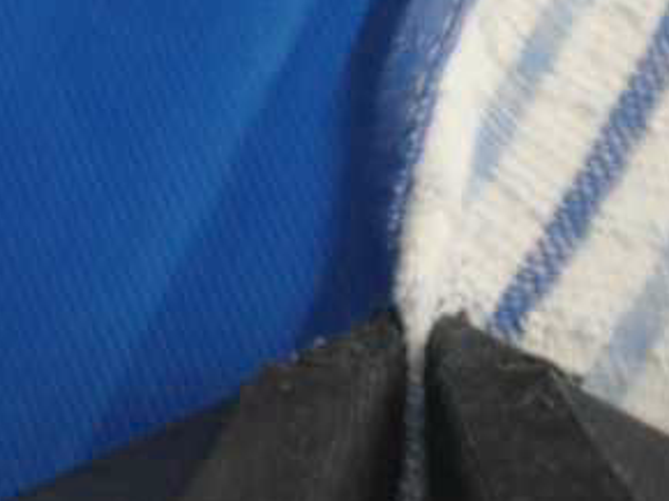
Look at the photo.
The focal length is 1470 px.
Estimate depth: the point at x=651, y=137. Answer: Roughly 16.0 cm.
Given the point at x=102, y=296 and the point at x=510, y=444, return the one closer to the camera. Answer: The point at x=510, y=444.
What's the camera depth reading for the point at x=474, y=116? Answer: Roughly 16.2 cm.
Depth of the point at x=628, y=481 from the viewer? Answer: Roughly 9.1 cm.
I need the actual distance from the point at x=651, y=137 to the point at x=102, y=296, not the on-screen one. Answer: Roughly 6.3 cm.
What's the depth of the point at x=56, y=382 in this frame? Answer: Roughly 13.9 cm.
I want to know how far the point at x=185, y=442 is from the camera. Answer: Roughly 10.2 cm.
